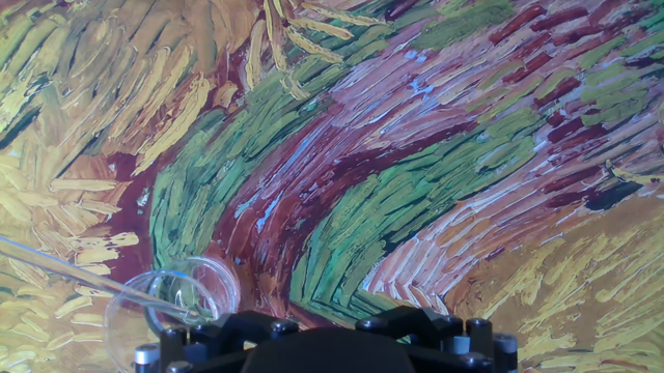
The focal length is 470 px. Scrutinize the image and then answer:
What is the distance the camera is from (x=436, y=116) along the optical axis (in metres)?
0.42

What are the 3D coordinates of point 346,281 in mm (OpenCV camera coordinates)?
(10, 89, 418)

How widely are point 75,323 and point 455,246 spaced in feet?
1.13

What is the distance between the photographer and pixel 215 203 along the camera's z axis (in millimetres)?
417

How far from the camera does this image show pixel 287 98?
41.8 centimetres

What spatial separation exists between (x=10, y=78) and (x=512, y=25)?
44.6cm

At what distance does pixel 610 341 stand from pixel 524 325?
0.08 m

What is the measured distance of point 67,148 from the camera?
41.4 cm

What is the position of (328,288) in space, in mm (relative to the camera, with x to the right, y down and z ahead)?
(-6, 95, 418)

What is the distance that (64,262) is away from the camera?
1.360 ft

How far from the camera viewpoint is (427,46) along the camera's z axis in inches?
16.53

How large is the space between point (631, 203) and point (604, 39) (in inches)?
5.87

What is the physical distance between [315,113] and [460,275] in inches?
7.64

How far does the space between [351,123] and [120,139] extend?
0.20m

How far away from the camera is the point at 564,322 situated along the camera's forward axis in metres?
0.42

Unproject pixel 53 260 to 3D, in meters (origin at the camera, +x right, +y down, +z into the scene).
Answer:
(-0.248, 0.069, 0.414)

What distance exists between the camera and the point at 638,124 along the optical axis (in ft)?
1.39

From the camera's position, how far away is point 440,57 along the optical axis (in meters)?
0.42
